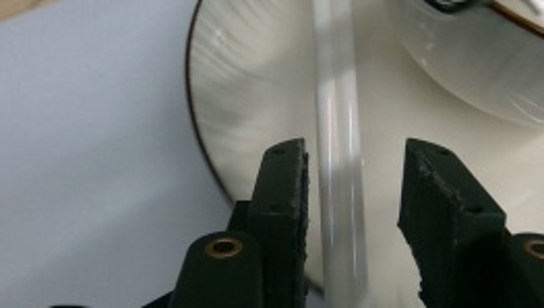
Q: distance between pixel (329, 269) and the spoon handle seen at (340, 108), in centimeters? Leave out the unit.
4.1
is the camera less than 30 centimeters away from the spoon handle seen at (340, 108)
yes
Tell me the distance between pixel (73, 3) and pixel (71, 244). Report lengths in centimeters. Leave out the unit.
10.0
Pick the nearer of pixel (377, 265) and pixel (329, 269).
pixel (329, 269)
